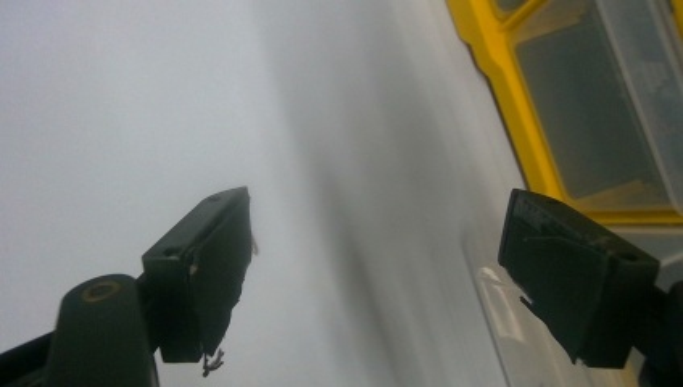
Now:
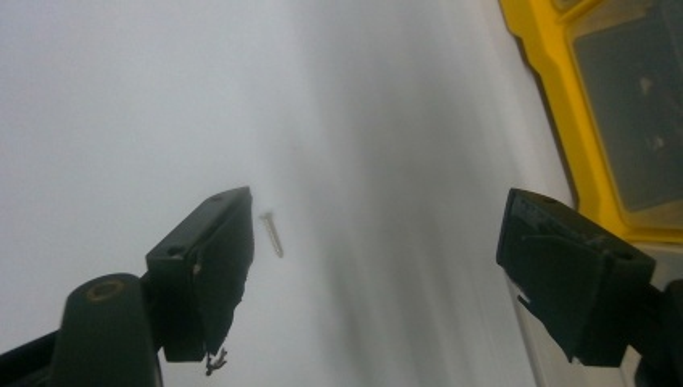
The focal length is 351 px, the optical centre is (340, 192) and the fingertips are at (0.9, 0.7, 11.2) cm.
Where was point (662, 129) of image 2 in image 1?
[595, 127]
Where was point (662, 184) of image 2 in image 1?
[601, 175]
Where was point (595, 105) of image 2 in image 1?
[538, 105]
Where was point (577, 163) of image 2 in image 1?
[526, 158]
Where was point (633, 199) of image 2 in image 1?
[576, 187]
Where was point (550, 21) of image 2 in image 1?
[492, 29]
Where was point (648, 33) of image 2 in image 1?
[583, 37]
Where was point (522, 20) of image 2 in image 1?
[470, 28]
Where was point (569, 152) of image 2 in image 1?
[519, 148]
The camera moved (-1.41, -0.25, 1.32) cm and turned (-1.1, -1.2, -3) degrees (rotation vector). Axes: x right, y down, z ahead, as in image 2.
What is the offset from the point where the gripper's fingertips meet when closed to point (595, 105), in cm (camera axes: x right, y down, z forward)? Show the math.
In image 1: (538, 105)
Lens distortion: small
Without the rotation = (538, 105) rotated by (1.1, 1.2, 3) degrees = (553, 108)
Disparity in x = 553 - 595 = -42 px
Pixels from centre = 553 - 340 = 213 px
Depth = (focal length * move right - pixels from centre * move ahead) / disparity = (351 * (-1.41) - 213 * 1.32) / (-42) = (-494.91 - 281.16) / (-42) = -776.07 / (-42) = 18.5 cm
Right of the camera ~ 13.6 cm
Down from the camera ~ -4.6 cm
From the fingertips = (right, down, depth) - fingertips = (13.6, -4.6, 18.5) - (0.9, 0.7, 11.2) = (12.7, -5.3, 7.3) cm
Between the fingers? no
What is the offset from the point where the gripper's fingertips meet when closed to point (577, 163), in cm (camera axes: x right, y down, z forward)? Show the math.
In image 1: (526, 158)
Lens distortion: small
Without the rotation = (526, 158) rotated by (1.1, 1.2, 3) degrees = (538, 161)
Disparity in x = 538 - 577 = -39 px
Pixels from centre = 538 - 340 = 198 px
Depth = (focal length * move right - pixels from centre * move ahead) / disparity = (351 * (-1.41) - 198 * 1.32) / (-39) = (-494.91 - 261.36) / (-39) = -756.27 / (-39) = 19.4 cm
Right of the camera = (x - centre x) * depth / focal length = (577 - 340) * 19.4 / 351 = 13.1 cm
Down from the camera = (y - centre y) * depth / focal length = (163 - 192) * 19.4 / 351 = -1.6 cm
From the fingertips = (right, down, depth) - fingertips = (13.1, -1.6, 19.4) - (0.9, 0.7, 11.2) = (12.2, -2.3, 8.2) cm
Between the fingers? no
